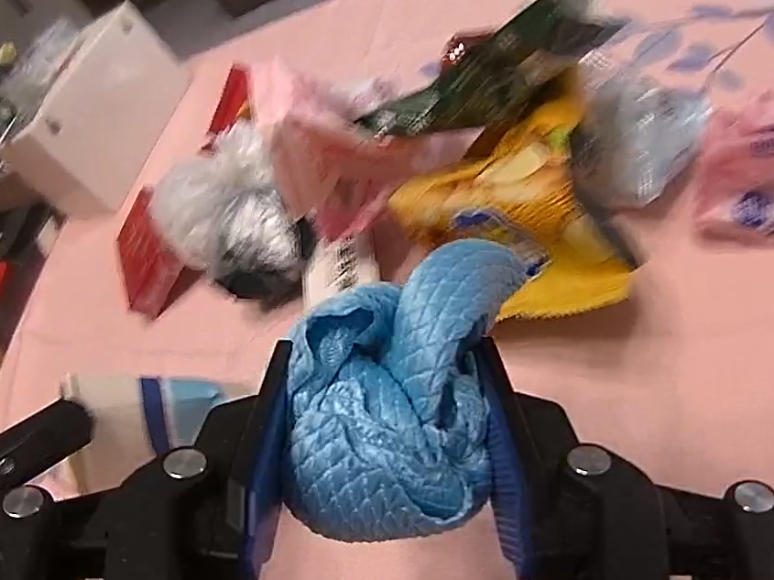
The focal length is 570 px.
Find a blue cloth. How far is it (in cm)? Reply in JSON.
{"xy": [386, 401], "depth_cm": 9.1}
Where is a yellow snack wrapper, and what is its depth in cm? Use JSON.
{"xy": [513, 194], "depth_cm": 20.3}
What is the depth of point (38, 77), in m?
0.439
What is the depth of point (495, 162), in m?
0.223
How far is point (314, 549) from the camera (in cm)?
22.6
